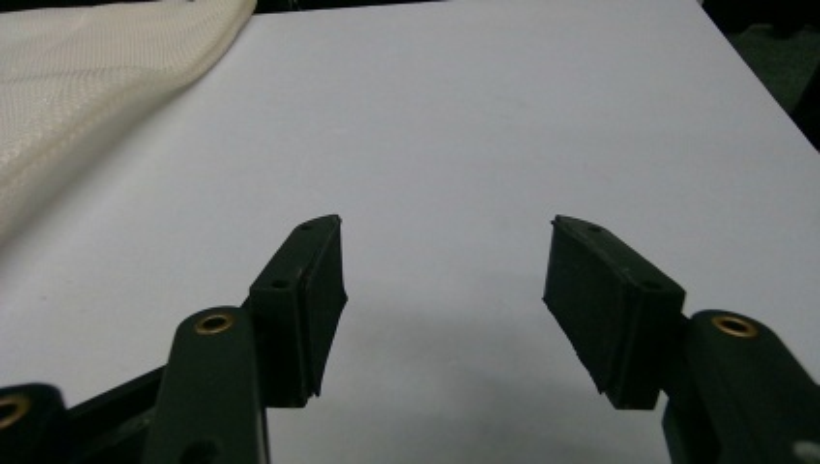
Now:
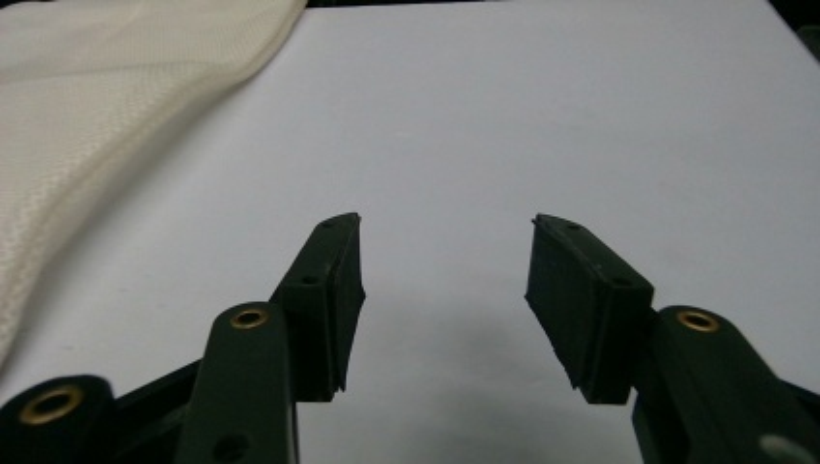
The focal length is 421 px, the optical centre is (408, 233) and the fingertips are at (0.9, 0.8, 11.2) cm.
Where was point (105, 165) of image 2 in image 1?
[26, 171]
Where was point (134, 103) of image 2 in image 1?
[59, 108]
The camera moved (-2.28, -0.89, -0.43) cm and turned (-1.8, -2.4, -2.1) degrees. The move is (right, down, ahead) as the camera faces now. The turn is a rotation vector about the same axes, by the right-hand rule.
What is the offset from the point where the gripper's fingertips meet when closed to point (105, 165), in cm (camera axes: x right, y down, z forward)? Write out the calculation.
Same point in image 1: (26, 171)
Lens distortion: small
Without the rotation = (26, 171) rotated by (1.8, 2.4, 2.1) degrees = (58, 147)
Disparity in x = 58 − 105 = -47 px
Pixels from centre = 58 − 408 = -350 px
Depth = (focal length × move right − pixels from centre × move ahead) ÷ disparity = (421 × (-2.28) − (-350) × (-0.43)) ÷ (-47) = (-959.88 − 150.5) ÷ (-47) = -1110.38 ÷ (-47) = 23.6 cm
Right of the camera ≈ -17.2 cm
Down from the camera ≈ -3.8 cm
From the fingertips = (right, down, depth) − fingertips = (-17.2, -3.8, 23.6) − (0.9, 0.8, 11.2) = (-18.1, -4.6, 12.4) cm
Between the fingers? no
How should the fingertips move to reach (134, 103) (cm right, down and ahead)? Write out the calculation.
Same point in image 1: (59, 108)
Lens distortion: small
Without the rotation = (59, 108) rotated by (1.8, 2.4, 2.1) degrees = (89, 86)
Disparity in x = 89 − 134 = -45 px
Pixels from centre = 89 − 408 = -319 px
Depth = (focal length × move right − pixels from centre × move ahead) ÷ disparity = (421 × (-2.28) − (-319) × (-0.43)) ÷ (-45) = (-959.88 − 137.17) ÷ (-45) = -1097.05 ÷ (-45) = 24.4 cm
Right of the camera = (x − centre x) × depth ÷ focal length = (134 − 408) × 24.4 ÷ 421 = -15.9 cm
Down from the camera = (y − centre y) × depth ÷ focal length = (103 − 233) × 24.4 ÷ 421 = -7.5 cm
From the fingertips = (right, down, depth) − fingertips = (-15.9, -7.5, 24.4) − (0.9, 0.8, 11.2) = (-16.8, -8.3, 13.2) cm
Between the fingers? no
